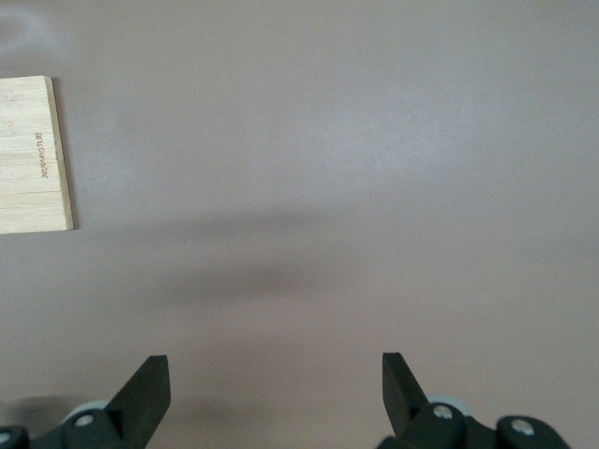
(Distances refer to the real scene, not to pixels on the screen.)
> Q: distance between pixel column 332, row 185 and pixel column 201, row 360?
36.5 centimetres
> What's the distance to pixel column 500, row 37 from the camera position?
50.0 centimetres
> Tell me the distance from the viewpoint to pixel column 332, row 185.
55.0 centimetres
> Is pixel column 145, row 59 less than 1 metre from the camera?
Yes
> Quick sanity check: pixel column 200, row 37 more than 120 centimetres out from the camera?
No
